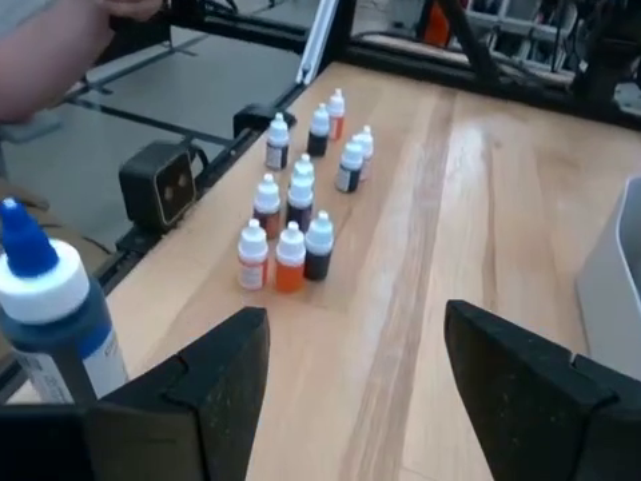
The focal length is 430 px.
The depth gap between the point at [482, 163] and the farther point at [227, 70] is 224.6 cm.
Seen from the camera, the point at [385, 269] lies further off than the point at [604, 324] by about 5.3 cm.
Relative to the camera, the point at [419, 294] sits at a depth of 29.2 cm.
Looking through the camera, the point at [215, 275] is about 28.2 cm away.
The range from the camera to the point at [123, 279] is 27.0 cm.
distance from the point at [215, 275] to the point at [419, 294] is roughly 13.6 cm
